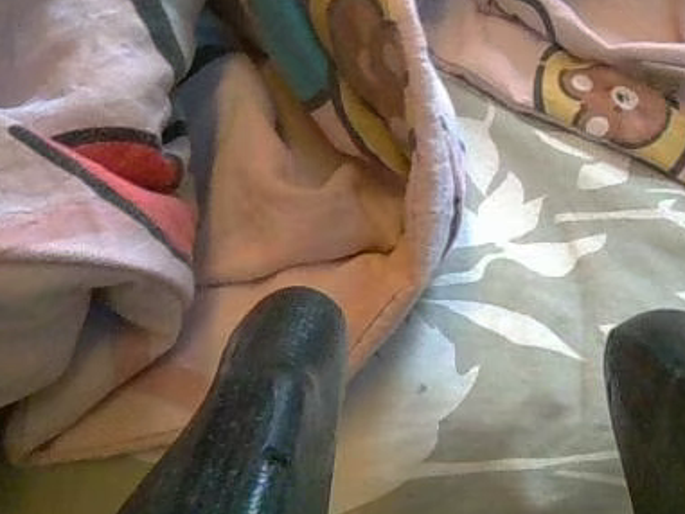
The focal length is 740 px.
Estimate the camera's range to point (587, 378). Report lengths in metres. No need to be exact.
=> 0.22
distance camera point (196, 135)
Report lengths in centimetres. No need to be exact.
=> 25
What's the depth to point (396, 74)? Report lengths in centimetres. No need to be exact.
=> 20
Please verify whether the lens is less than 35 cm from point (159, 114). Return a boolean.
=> true
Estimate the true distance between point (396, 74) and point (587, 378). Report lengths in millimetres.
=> 112
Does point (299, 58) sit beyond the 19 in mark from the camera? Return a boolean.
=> false
